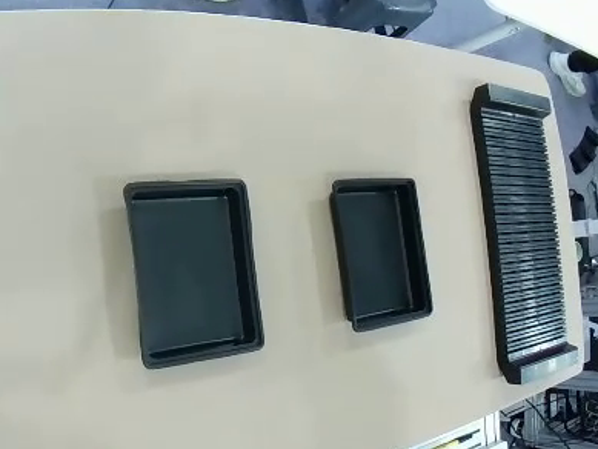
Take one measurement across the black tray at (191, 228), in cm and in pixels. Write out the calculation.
Actual size ≈ 18.9 cm
Edges: (184, 182), (204, 359)
Size in the image = √((204 − 184)² + (359 − 182)²) = 178 px
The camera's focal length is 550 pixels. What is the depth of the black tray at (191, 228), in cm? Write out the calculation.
Depth = focal length × actual size ÷ size in the image = 550 × 18.9 ÷ 178 = 58.4 cm
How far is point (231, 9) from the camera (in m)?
1.570
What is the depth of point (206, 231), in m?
0.608
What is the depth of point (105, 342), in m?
0.553
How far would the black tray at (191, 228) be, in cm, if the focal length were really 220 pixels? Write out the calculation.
Depth = focal length × actual size ÷ size in the image = 220 × 18.9 ÷ 178 = 23.4 cm
